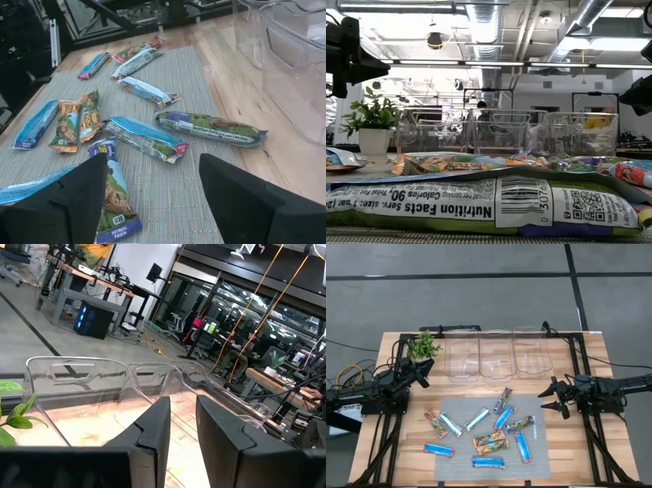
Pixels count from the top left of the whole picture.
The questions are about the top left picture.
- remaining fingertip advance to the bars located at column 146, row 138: 15.8 cm
